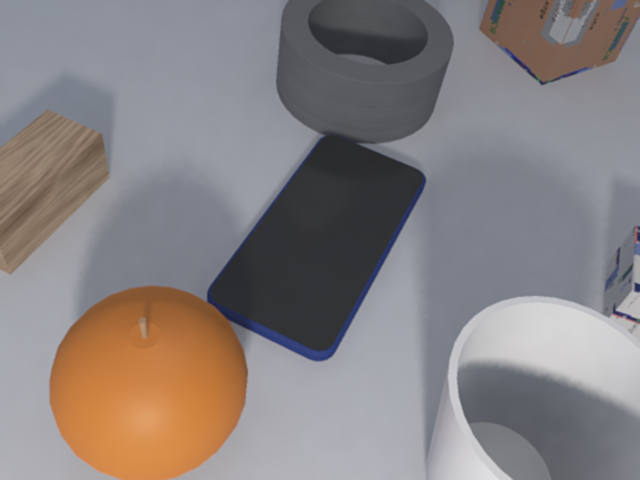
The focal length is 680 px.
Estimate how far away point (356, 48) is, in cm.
48.1
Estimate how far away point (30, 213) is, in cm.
33.0
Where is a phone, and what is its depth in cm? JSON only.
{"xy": [318, 247], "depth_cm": 36.0}
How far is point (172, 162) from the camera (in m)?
0.397
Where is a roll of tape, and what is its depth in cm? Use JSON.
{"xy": [357, 87], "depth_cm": 39.4}
